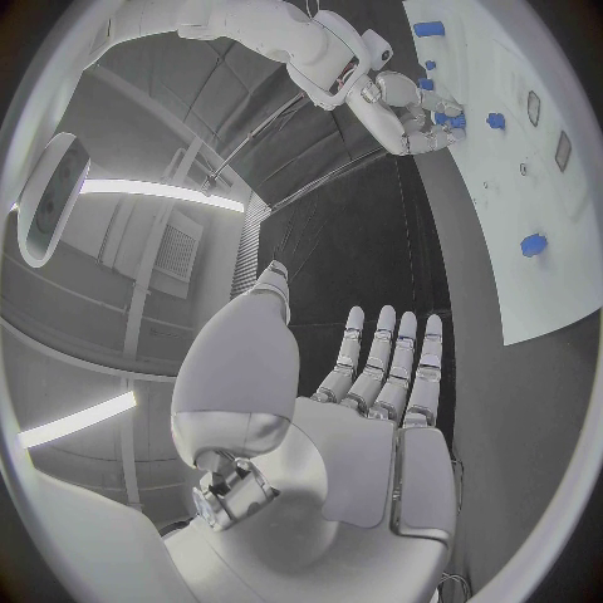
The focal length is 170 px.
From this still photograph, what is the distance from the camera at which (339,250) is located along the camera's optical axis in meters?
0.963

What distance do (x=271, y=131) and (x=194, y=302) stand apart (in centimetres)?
199.7

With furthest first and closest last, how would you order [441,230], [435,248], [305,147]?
1. [305,147]
2. [435,248]
3. [441,230]

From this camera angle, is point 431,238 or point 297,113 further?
point 297,113

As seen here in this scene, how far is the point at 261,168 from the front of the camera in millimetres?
1234

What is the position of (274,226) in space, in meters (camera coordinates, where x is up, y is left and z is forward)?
(0.540, 0.254, 1.457)

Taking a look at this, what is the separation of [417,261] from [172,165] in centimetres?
298.0

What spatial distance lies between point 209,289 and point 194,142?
71.21 inches

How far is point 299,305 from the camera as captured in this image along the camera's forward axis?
1.101m

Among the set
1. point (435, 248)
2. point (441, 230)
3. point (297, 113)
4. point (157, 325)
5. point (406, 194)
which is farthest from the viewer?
point (157, 325)

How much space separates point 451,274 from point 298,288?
0.908m

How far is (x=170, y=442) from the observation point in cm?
187.3

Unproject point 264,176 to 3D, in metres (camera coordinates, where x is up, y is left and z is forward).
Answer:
(0.861, 0.329, 1.296)

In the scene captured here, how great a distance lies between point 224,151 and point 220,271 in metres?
1.299

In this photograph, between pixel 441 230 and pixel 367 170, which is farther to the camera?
pixel 367 170

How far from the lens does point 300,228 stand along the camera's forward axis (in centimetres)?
122.4

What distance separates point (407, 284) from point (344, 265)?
354 millimetres

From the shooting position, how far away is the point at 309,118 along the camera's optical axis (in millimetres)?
870

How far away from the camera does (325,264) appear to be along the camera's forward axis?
1018 millimetres

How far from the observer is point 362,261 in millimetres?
858

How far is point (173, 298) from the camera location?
6.591 ft

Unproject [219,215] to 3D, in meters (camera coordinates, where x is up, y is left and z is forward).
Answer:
(0.970, 1.164, 2.109)

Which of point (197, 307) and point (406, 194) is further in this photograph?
point (197, 307)
